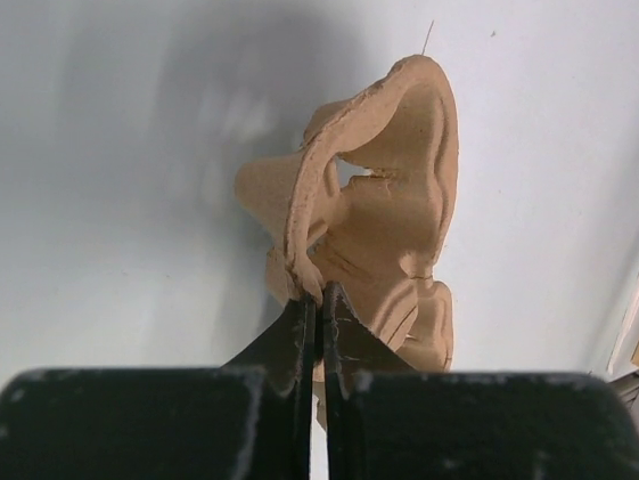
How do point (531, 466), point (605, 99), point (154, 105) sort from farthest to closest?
point (605, 99)
point (154, 105)
point (531, 466)

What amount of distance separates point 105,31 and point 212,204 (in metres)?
0.068

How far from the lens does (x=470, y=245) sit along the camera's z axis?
299 mm

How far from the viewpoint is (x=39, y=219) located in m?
0.142

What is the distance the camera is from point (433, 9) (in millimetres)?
201

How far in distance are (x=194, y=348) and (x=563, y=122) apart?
11.22 inches

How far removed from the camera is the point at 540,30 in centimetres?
25.3

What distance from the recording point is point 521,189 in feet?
1.020

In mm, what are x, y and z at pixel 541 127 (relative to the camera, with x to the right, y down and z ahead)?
(149, -76, 295)

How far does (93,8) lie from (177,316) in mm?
115

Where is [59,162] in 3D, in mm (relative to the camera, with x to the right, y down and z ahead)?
(-81, -24, 139)

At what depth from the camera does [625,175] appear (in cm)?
41.5

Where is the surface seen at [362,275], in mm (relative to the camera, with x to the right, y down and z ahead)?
(17, 14, 176)

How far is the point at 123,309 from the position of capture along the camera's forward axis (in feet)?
0.560

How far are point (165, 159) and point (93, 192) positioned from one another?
0.085 ft

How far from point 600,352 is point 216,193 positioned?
645mm

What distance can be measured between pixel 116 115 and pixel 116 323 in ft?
0.258

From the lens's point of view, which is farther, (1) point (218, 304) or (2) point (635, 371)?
(2) point (635, 371)

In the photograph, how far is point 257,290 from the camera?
206 millimetres

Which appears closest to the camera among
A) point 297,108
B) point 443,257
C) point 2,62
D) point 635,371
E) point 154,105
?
point 2,62

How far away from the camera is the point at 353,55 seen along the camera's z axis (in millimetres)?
186

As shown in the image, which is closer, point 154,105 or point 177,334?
point 154,105

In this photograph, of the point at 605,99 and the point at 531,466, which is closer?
the point at 531,466
